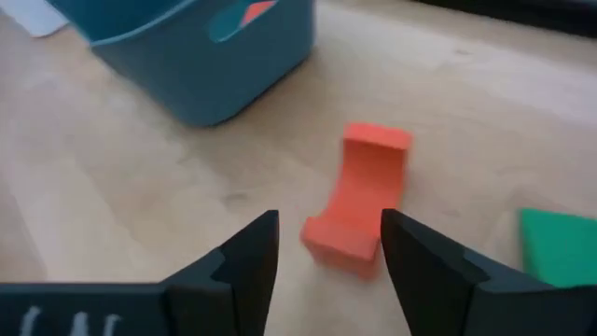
Query: Does nudging the orange arch-shaped block at column 359, row 207 on its left side, as the camera sees it, move it farther or closer, relative to the green block at column 560, row 245?
a: farther b: closer
Result: b
Query: Listing them left to right as the camera sees them, which should I name first, the green block at column 560, row 245 or the orange arch-shaped block at column 359, row 207?
a: the orange arch-shaped block b: the green block
Result: a
